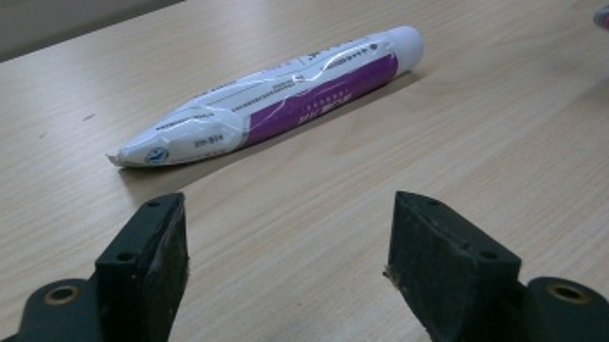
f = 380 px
<question>Grasp planning: width of the tube at pixel (x=274, y=99)? Report lengths in m. Reply in plain English.</question>
<answer>I'd estimate 0.035 meters.</answer>
<question>For this image, determine the depth of the tube at pixel (x=274, y=99). Report lengths in m. Reply in plain English.</question>
<answer>Around 0.206 meters.</answer>
<question>What would the tube at pixel (x=274, y=99) measure tip to tip? Report lengths in m. Reply in plain English.</question>
<answer>Approximately 0.191 meters.</answer>
